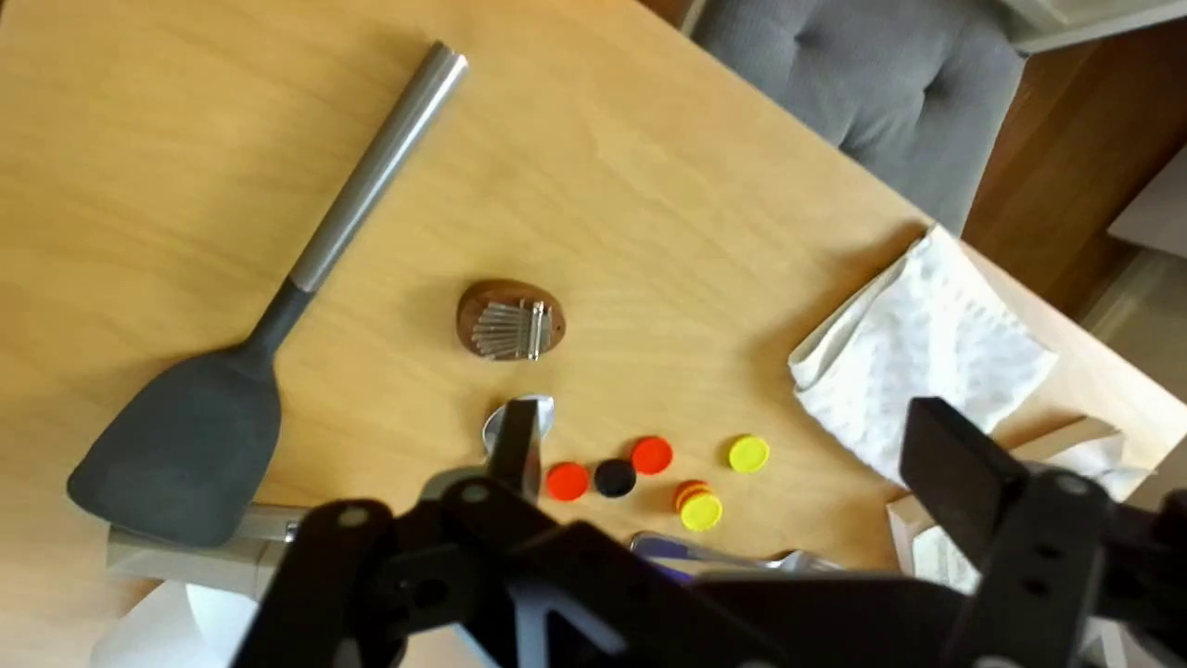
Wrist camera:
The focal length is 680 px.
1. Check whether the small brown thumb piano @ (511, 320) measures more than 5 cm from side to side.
Yes.
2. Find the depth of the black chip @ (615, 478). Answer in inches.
That's 20.0 in.
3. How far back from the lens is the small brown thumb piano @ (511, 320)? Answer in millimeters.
About 429 mm from the camera.
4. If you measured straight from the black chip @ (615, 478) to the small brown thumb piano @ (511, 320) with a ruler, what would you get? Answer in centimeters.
Looks like 15.6 cm.
